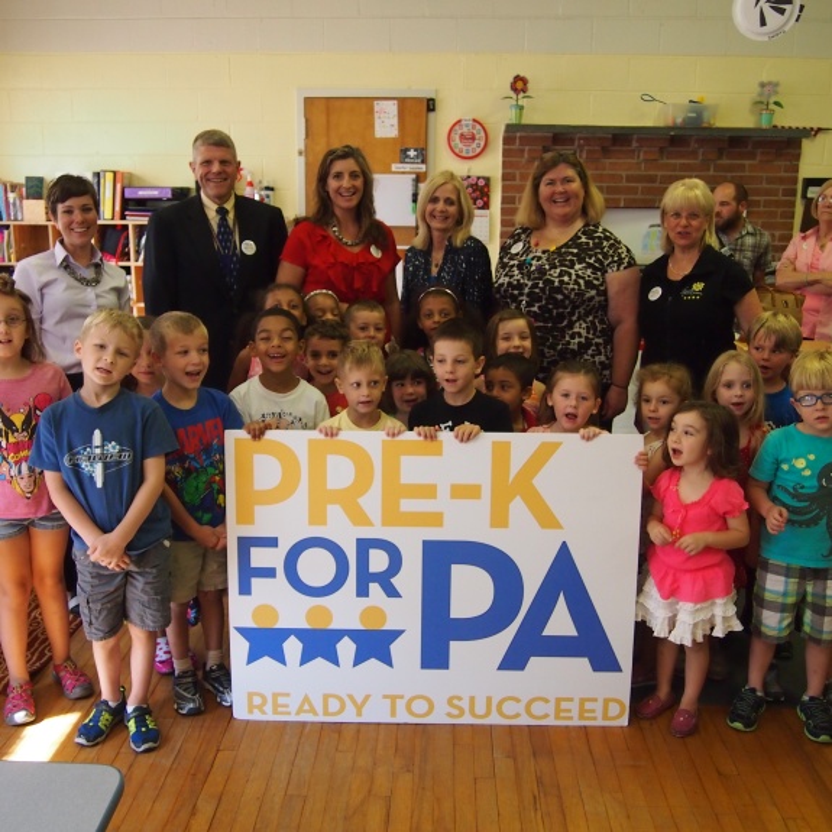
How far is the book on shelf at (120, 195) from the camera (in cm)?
578.1
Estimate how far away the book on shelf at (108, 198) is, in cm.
577.3
